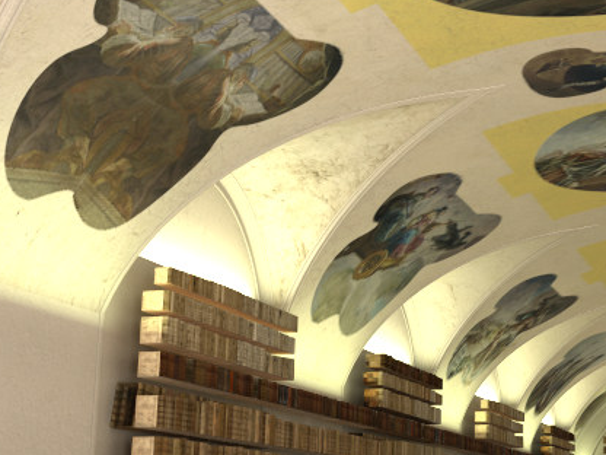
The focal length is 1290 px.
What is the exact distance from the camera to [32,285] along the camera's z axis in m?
13.5

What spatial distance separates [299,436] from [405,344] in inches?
296

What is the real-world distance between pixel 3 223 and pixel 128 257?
2270mm

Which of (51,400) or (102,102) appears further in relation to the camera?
(51,400)

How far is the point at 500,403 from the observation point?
99.6ft

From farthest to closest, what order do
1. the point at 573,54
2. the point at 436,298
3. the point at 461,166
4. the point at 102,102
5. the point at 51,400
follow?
the point at 436,298 → the point at 461,166 → the point at 573,54 → the point at 51,400 → the point at 102,102

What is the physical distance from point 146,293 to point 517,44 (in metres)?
5.17

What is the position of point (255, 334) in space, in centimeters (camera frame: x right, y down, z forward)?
(-61, 141, 1726)

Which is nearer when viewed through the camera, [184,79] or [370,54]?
[184,79]

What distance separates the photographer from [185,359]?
50.4 ft

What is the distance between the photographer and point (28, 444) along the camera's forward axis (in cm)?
1331

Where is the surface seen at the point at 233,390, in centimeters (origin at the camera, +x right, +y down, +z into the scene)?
(-85, 204, 1649)

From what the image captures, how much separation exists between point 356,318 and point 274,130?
21.8 ft

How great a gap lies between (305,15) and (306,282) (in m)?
6.37

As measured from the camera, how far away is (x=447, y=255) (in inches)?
865

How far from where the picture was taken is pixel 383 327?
80.2 feet

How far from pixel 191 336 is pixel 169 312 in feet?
1.57

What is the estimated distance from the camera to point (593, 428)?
41.8m

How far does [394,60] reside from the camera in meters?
14.8

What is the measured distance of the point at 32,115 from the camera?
12.3 m

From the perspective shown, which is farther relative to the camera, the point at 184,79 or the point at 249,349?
the point at 249,349

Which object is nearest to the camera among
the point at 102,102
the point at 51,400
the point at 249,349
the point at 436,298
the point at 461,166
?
the point at 102,102

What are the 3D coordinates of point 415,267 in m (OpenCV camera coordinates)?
(1.88, 0.67, 21.55)
